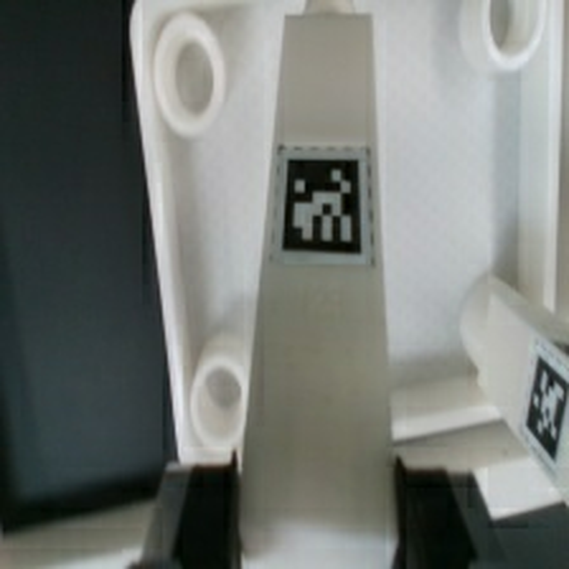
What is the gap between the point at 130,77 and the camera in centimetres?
22.2

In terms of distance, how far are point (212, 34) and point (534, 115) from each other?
179mm

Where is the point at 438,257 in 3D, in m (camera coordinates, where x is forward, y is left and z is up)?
(0.243, -0.091, 0.008)

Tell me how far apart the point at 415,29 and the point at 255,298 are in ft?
0.413

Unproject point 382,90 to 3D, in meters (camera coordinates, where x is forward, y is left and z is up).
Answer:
(0.228, -0.053, 0.061)

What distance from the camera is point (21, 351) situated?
0.241 metres

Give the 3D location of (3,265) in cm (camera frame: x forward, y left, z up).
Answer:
(23.3, 16.5, 0.5)

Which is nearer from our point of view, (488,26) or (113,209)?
(488,26)

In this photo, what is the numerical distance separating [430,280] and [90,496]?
227mm

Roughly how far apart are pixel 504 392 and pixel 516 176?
0.260 feet

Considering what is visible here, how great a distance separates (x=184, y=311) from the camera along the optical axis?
0.766 ft

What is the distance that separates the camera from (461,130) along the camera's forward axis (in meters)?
0.233

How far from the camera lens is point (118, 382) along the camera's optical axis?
0.810ft

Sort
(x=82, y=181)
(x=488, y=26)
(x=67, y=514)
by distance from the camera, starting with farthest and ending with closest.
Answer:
(x=67, y=514) → (x=82, y=181) → (x=488, y=26)

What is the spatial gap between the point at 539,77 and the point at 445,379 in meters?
0.110

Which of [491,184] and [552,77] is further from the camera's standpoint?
[491,184]

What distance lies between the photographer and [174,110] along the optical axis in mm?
209

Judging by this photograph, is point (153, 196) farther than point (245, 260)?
No

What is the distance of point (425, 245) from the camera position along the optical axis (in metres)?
0.242

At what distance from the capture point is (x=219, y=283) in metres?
0.240

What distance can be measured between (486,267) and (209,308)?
169 millimetres

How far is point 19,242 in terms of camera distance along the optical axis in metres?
0.232

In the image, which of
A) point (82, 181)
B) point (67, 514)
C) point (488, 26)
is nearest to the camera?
point (488, 26)
